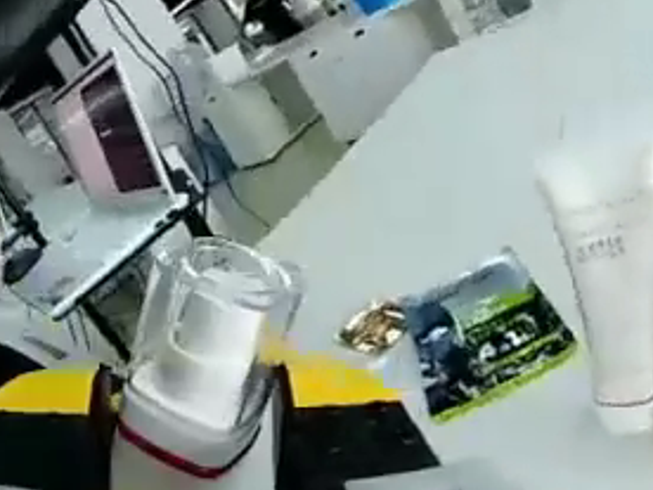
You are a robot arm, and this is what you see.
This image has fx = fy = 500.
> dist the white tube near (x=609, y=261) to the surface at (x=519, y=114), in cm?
53.1 centimeters
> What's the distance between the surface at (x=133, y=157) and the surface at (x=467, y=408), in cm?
58.4 centimeters
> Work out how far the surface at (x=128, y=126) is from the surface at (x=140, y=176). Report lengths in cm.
8.1 centimeters
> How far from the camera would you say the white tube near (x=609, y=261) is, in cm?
20.1 centimeters
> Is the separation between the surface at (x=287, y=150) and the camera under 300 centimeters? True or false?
false
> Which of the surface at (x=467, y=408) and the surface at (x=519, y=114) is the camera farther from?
the surface at (x=519, y=114)
